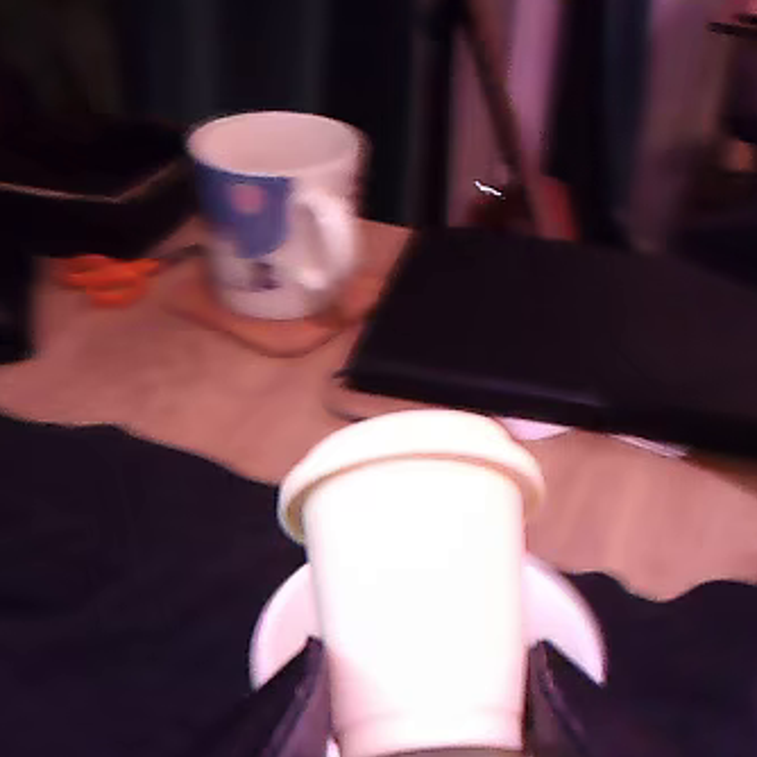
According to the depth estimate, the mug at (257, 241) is 479 millimeters from the camera.
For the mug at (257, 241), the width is 71 millimeters.
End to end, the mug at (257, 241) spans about 105 millimeters.
